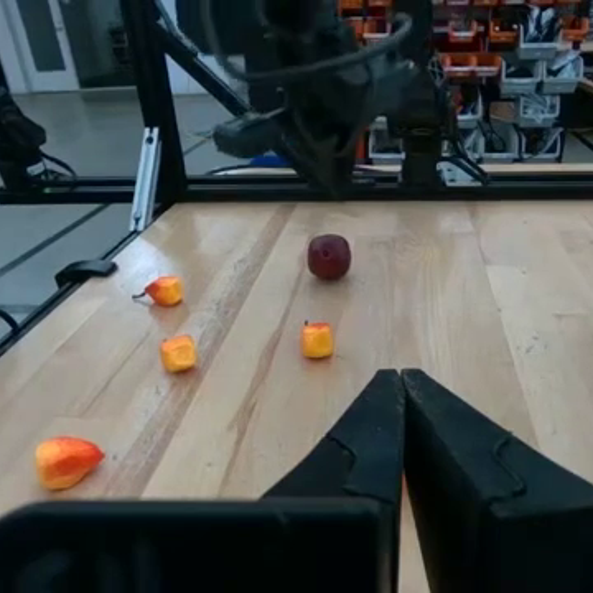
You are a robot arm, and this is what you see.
Prompt: relative to the dark red ball, is the elongated red-yellow fruit at pixel x=70, y=455 down or up in the photo
Response: Down

Prompt: To bring the dark red ball to the elongated red-yellow fruit at pixel x=70, y=455, should the robot move it toward the left or the right side of the image?
Response: Left

Prompt: Is the elongated red-yellow fruit at pixel x=70, y=455 a place that the dark red ball reaches by moving closer to the camera or farther from the camera?
Response: Closer

Prompt: Is the width of the dark red ball shorter than 7 centimetres? True or false?
Response: True

